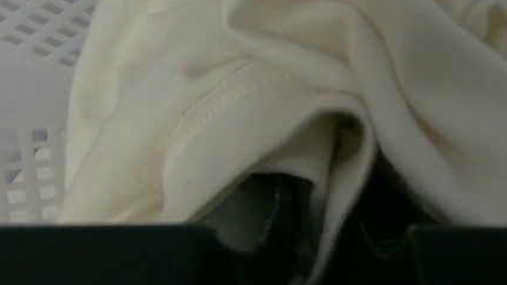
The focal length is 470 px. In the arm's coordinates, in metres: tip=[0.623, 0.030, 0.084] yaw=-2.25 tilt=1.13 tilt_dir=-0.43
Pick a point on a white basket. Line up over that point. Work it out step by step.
White basket: pixel (18, 0)
Going straight down, the gripper lands at: (319, 145)
Offset right in the picture ≈ -0.135 m
Offset up in the picture ≈ 0.066 m
Picture right, in the arm's axes = (cos(yaw), sin(yaw)) = (cos(-2.25), sin(-2.25)) = (-0.628, -0.778)
Picture up, in the arm's axes = (-sin(yaw), cos(yaw)) = (0.778, -0.628)
Move = offset right · picture right + offset up · picture up = -0.135 · (-0.628, -0.778) + 0.066 · (0.778, -0.628) = (0.136, 0.064) m
Target = tip + move = (0.623, 0.030) + (0.136, 0.064) = (0.759, 0.094) m
Distance to move = √(0.136² + 0.064²) = 0.150 m
Lined up before the move (within 0.02 m)? 0.150 ≥ 0.02, so no
